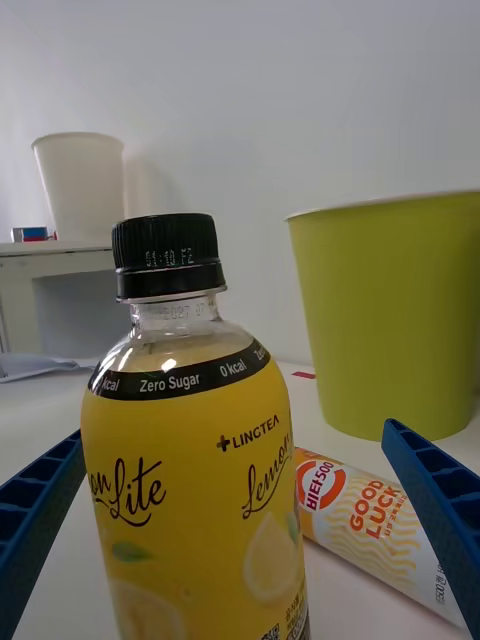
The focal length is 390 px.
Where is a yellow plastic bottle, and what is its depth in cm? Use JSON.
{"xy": [195, 470], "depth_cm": 9.4}
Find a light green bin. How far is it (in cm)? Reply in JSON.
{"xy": [391, 315], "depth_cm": 34.9}
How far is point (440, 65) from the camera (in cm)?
41.8
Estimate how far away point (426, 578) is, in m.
0.189
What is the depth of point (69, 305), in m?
1.213
